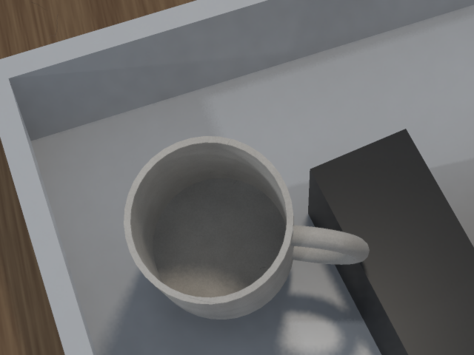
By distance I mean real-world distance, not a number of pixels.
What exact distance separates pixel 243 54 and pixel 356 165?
10.9cm

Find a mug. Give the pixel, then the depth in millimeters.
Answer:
(221,228), 732 millimeters

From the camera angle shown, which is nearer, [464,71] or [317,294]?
[317,294]

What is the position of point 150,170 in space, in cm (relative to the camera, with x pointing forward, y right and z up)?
(64.3, -3.9, 0.3)

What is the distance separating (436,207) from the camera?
70.8 centimetres

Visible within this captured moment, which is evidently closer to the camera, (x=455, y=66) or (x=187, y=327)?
(x=187, y=327)

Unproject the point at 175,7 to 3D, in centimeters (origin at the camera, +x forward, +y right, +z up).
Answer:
(74.5, -3.2, 9.0)

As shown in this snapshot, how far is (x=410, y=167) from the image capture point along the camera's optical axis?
28.28 inches

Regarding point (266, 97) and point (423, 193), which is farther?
point (266, 97)

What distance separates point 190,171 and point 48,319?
0.12 metres

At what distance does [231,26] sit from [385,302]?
0.577 ft

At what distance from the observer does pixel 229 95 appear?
803mm

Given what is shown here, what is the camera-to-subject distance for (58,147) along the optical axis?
79.2cm

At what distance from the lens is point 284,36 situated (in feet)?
2.58

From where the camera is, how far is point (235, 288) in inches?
28.62

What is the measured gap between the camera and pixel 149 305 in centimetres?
75.0

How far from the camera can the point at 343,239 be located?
64.7 cm

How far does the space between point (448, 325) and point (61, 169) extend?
0.783ft
